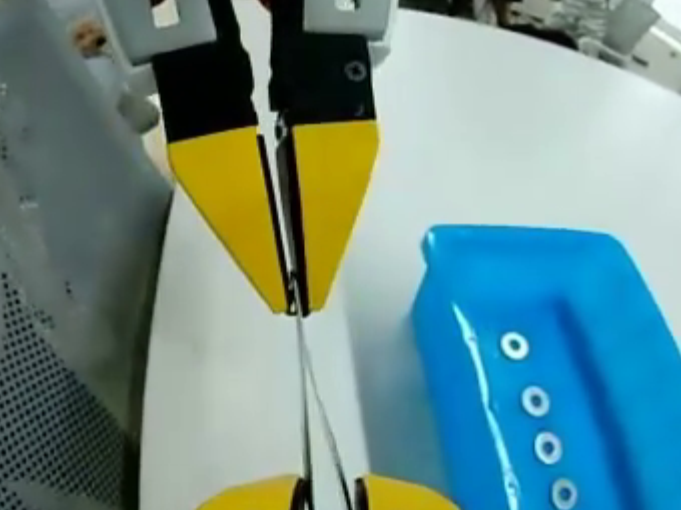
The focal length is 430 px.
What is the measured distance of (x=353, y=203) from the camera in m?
0.101

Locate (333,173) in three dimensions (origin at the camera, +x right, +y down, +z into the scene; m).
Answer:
(-0.002, -0.019, 0.098)

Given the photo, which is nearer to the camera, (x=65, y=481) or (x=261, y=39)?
(x=65, y=481)

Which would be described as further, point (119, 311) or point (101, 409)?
point (119, 311)

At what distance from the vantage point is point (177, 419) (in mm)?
158

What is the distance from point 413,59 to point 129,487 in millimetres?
486

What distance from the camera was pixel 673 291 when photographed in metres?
0.258

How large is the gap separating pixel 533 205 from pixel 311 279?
0.247m

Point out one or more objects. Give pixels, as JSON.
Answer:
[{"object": "thin metal tweezers", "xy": [305, 403]}]

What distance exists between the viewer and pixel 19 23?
13.8cm

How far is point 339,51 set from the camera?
9.4cm

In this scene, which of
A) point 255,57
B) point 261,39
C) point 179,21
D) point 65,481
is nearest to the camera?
point 179,21

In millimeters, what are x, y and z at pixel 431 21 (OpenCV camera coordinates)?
(149, -379, 597)

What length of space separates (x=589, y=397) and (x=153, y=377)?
8.50 inches

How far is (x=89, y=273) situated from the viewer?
0.181 metres

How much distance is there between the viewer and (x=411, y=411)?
176 mm

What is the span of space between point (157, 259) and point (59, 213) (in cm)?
7.0

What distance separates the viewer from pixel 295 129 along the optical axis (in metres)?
0.095
